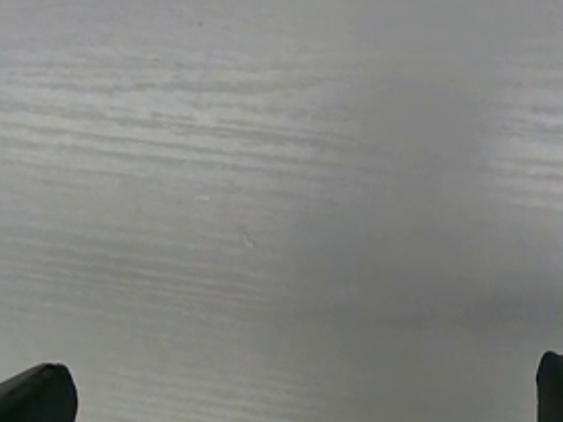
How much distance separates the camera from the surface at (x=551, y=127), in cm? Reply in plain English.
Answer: About 21.2 cm.
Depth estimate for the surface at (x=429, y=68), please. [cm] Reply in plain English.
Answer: Around 21.7 cm.
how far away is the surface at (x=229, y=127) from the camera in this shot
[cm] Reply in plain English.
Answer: Roughly 22.8 cm.
